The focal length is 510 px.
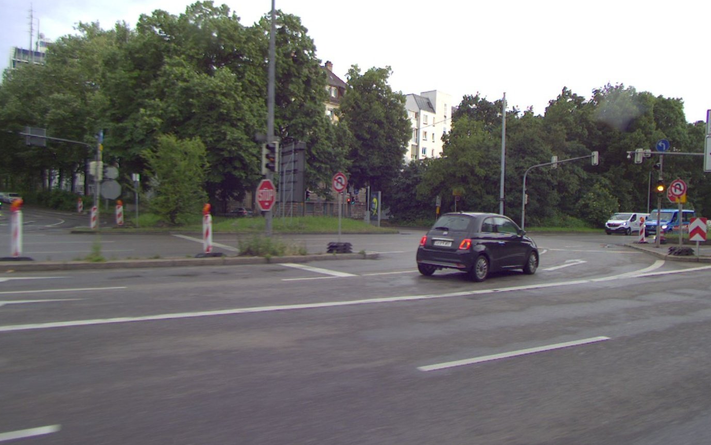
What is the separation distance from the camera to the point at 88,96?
61448 millimetres

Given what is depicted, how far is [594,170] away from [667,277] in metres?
54.8

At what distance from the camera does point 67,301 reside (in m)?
7.02

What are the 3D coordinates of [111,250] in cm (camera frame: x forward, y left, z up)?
(1335, 643, -71)

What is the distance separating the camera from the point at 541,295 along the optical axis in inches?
345

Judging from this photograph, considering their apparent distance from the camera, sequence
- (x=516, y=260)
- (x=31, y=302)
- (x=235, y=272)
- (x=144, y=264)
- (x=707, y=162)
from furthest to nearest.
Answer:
(x=707, y=162)
(x=516, y=260)
(x=144, y=264)
(x=235, y=272)
(x=31, y=302)

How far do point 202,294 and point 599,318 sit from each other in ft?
19.1

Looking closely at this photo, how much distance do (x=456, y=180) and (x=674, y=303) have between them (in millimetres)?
43073

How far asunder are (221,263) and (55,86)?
59.4 meters

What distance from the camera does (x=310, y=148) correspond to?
136 feet

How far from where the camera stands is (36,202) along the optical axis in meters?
63.1

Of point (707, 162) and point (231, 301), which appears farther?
point (707, 162)

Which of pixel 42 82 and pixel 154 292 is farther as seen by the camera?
pixel 42 82

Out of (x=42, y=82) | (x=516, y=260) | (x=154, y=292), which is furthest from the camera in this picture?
(x=42, y=82)

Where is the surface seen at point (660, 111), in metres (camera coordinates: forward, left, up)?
(61.08, -36.84, 12.83)

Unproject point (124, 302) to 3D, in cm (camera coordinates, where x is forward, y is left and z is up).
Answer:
(708, 323, -107)

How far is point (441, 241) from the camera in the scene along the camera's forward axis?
35.2 feet

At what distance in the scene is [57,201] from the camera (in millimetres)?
61722

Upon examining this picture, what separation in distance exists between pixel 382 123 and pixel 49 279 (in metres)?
48.1

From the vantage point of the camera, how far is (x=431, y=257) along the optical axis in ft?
35.4

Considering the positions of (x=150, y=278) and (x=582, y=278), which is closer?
(x=150, y=278)

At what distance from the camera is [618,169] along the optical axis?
182 ft

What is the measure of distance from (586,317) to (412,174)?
46633 millimetres
